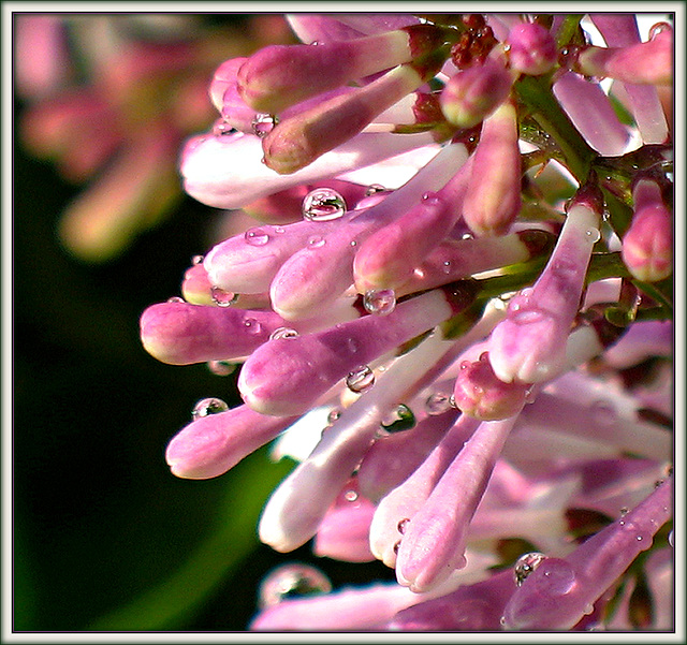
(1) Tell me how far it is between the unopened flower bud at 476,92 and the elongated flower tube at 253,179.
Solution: 1.3 cm
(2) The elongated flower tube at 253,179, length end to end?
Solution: 1.1 cm
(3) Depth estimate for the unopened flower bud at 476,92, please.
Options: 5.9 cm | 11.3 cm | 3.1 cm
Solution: 5.9 cm
